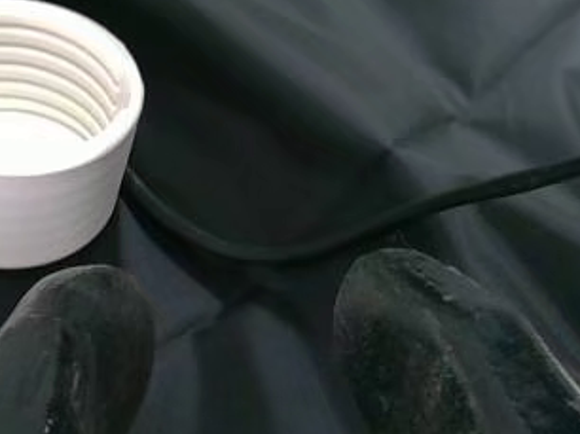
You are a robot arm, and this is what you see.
Where along the depth axis is the point at (207, 239), counting from the camera? Report lengths in centimeters. Roughly 20.0 cm.
Who's farther from the camera here, the point at (184, 347) or the point at (425, 129)? The point at (425, 129).
What's the distance to the point at (400, 258) from the camera position? Report lengths in centimeters. Roughly 9.7 cm.
How far is the threaded corner socket near (18, 107) from the point at (425, 129)? Report lengths in centimeters. Roughly 13.6 cm.
need distance the point at (184, 347) to the point at (207, 239)
Report lengths in centimeters. Roughly 3.3 cm.
What's the distance to the threaded corner socket near (18, 107) from the camera position? Report lengths in centimeters. Roughly 17.9 cm.
Range to the point at (264, 196)? Report lengths in centimeters. Roughly 22.0 cm.
